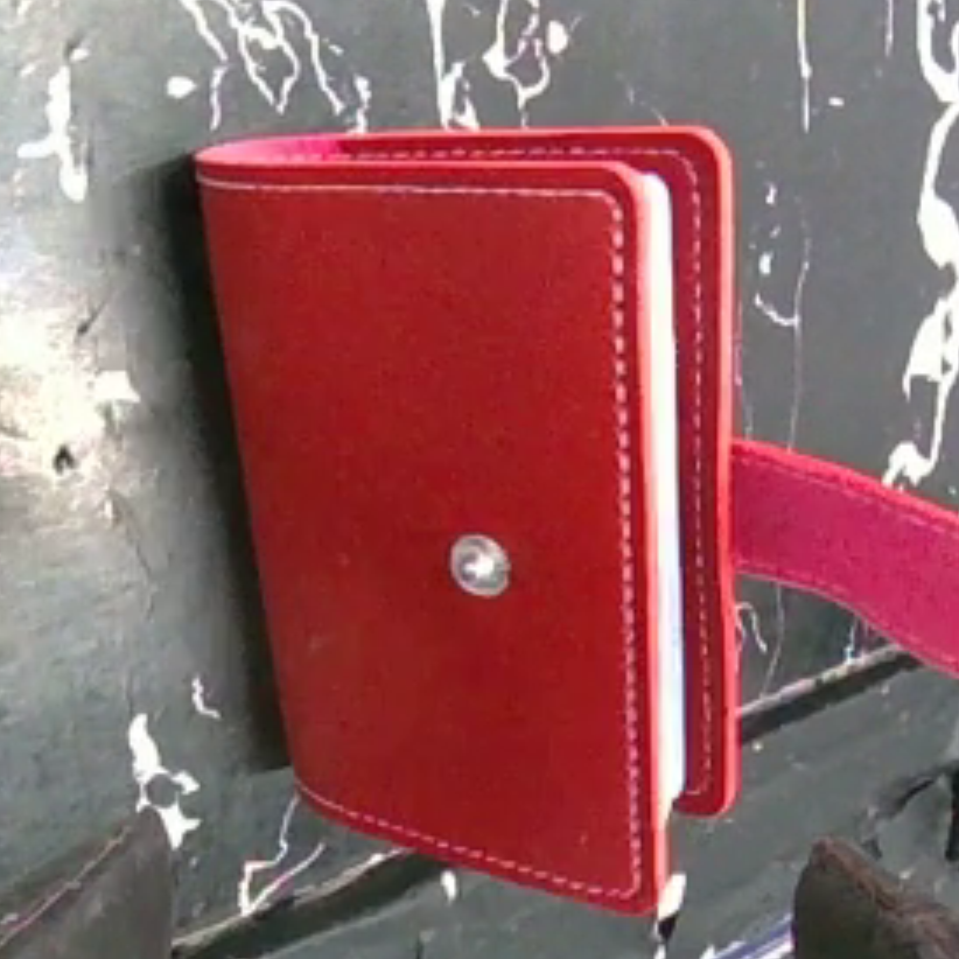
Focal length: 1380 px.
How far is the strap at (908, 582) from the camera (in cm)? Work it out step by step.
Physical size ≈ 1.8 cm
Opposite edges: (891, 637), (935, 504)
Size in the image = √((935 - 891)² + (637 - 504)²) = 140 px
Distance = focal length × physical size / size in the image = 1380 × 1.8 / 140 = 17.7 cm
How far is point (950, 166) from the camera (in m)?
0.315
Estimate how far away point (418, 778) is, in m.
0.216
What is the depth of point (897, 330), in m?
0.320
